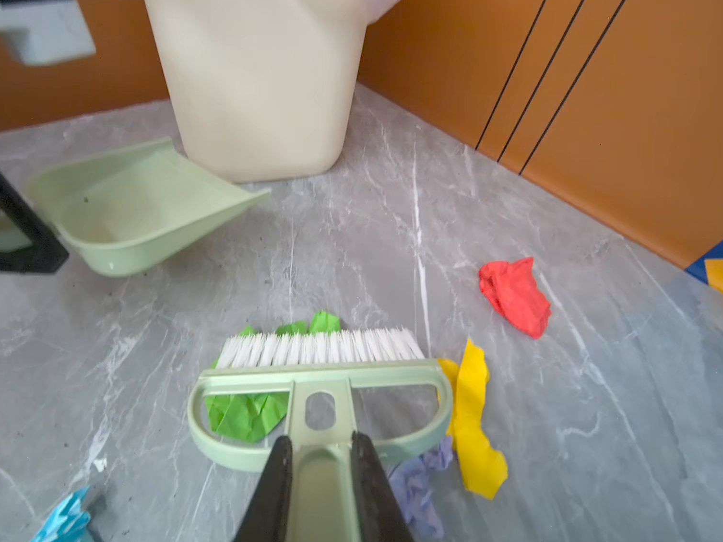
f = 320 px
Query: What's the camera's distance to the surface at (191, 107)? Give it in centimetres. Say it as you would aloud.
Result: Twenty-seven centimetres.
Query: what is distance of the surface at (210, 33) to the camera
Give it in centimetres. Say it as you would aloud.
Result: Twenty-three centimetres.
Query: Depth comparison between the surface at (697, 40) and the surface at (87, 36): which is farther?
Result: The surface at (697, 40).
Query: Which object has the greater depth, the surface at (367, 250) or the surface at (605, 80)?
Result: The surface at (605, 80).
Query: distance from camera to the surface at (575, 306)? Give it in centimetres. Say it as you would aloud.
Result: Thirty-two centimetres.
